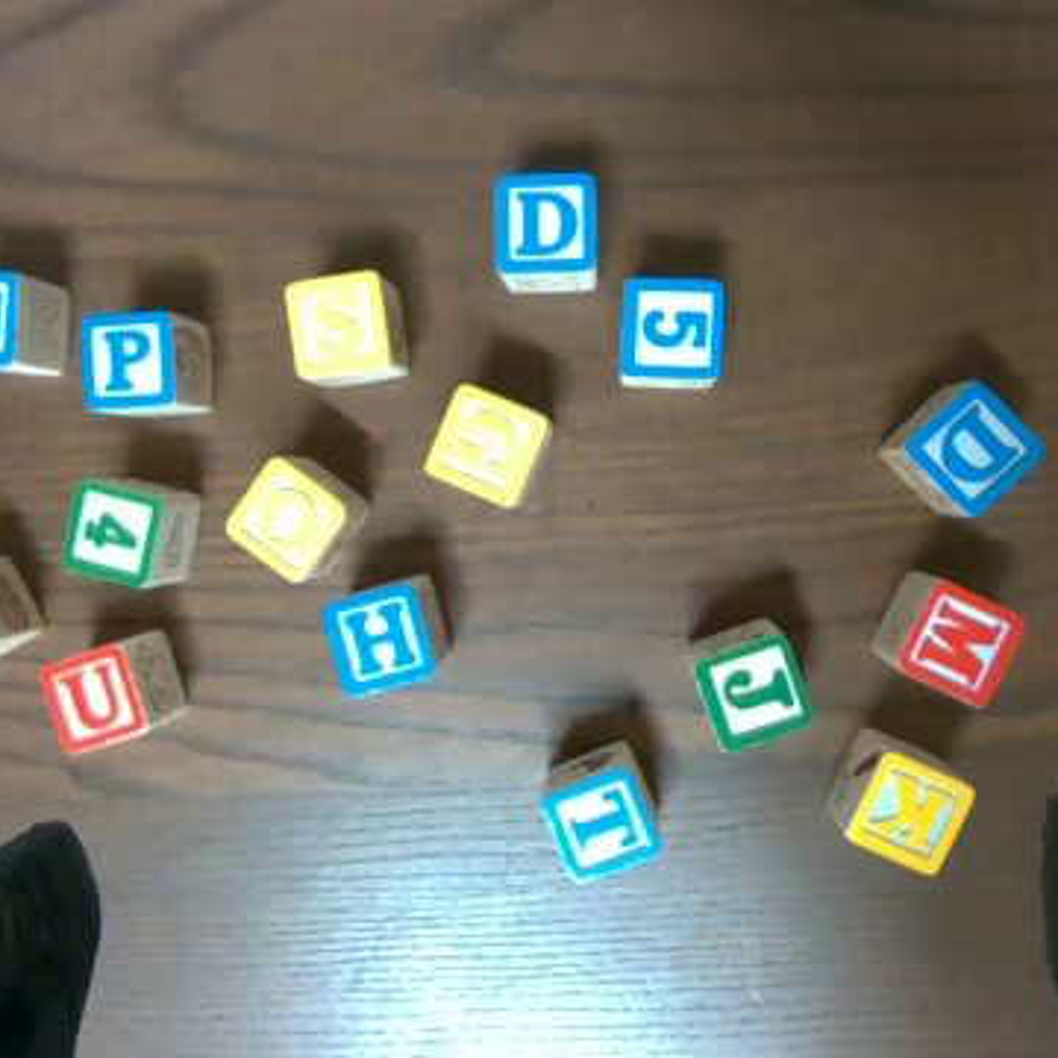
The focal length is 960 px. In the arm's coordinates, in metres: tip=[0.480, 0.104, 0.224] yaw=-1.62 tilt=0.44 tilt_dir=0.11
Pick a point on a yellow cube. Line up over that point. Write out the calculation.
Yellow cube: at (489, 442)
Spot straight below the gripper: (596, 633)
Offset right in the picture: about -0.033 m
Offset up in the picture: about 0.062 m
Picture right, in the arm's axes = (cos(yaw), sin(yaw)) = (cos(-1.62), sin(-1.62)) = (-0.049, -0.999)
Picture up, in the arm's axes = (-sin(yaw), cos(yaw)) = (0.999, -0.049)
Move = offset right * picture right + offset up * picture up = -0.033 * (-0.049, -0.999) + 0.062 * (0.999, -0.049) = (0.064, 0.030) m
New position = tip + move = (0.480, 0.104) + (0.064, 0.030) = (0.544, 0.134) m
Distance to move = sqrt(0.064^2 + 0.030^2) = 0.071 m
Lined up before moving (within 0.02 m)? 0.071 >= 0.02, so no
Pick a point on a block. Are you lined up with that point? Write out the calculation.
Block: at (959, 454)
Spot straight below the gripper: (596, 633)
Offset right in the picture: about 0.107 m
Offset up in the picture: about 0.058 m
Picture right, in the arm's axes = (cos(yaw), sin(yaw)) = (cos(-1.62), sin(-1.62)) = (-0.049, -0.999)
Picture up, in the arm's axes = (-sin(yaw), cos(yaw)) = (0.999, -0.049)
Move = offset right * picture right + offset up * picture up = 0.107 * (-0.049, -0.999) + 0.058 * (0.999, -0.049) = (0.053, -0.110) m
New position = tip + move = (0.480, 0.104) + (0.053, -0.110) = (0.533, -0.006) m
Distance to move = sqrt(0.053^2 + (-0.110)^2) = 0.122 m
Lined up (within 0.02 m)? 0.122 >= 0.02, so no
